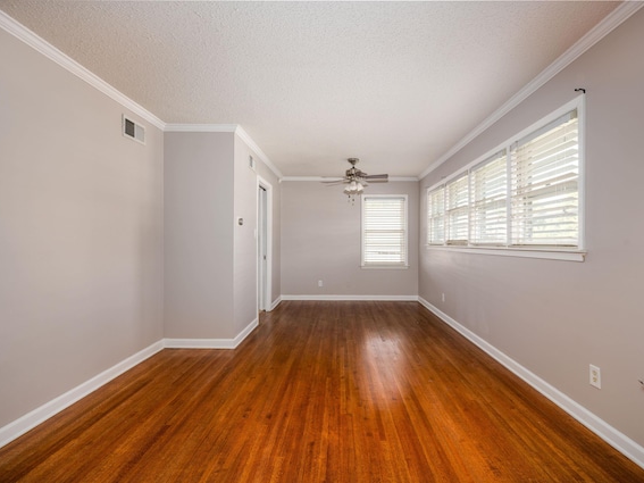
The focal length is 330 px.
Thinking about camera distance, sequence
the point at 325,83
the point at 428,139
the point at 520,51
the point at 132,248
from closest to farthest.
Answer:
the point at 520,51, the point at 325,83, the point at 132,248, the point at 428,139

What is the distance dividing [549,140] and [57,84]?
12.3ft

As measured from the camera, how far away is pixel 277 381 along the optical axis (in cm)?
289

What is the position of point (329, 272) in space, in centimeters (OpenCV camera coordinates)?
(18, 63, 667)

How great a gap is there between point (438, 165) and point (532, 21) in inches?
135

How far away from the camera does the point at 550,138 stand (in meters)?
2.49

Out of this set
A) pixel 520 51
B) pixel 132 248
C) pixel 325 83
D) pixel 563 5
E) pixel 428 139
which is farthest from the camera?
pixel 428 139

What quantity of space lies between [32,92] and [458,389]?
380 cm

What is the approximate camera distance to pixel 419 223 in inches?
254

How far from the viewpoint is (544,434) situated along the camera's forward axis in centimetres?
201

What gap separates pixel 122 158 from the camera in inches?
125

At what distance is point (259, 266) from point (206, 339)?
1.92 metres

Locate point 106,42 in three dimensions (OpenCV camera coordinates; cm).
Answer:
(-147, -136, 231)

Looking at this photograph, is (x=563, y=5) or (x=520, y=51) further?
(x=520, y=51)

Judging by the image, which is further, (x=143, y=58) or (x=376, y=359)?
(x=376, y=359)

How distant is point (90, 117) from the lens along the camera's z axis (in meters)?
2.78

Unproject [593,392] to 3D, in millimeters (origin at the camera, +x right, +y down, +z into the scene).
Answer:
(1771, 984, 2043)

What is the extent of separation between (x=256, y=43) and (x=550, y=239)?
258cm

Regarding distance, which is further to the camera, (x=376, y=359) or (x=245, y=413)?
(x=376, y=359)

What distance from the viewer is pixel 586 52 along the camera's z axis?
83.0 inches

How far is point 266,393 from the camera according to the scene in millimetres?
2667

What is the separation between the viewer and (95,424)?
7.52 ft

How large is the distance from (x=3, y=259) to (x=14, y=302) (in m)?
0.28
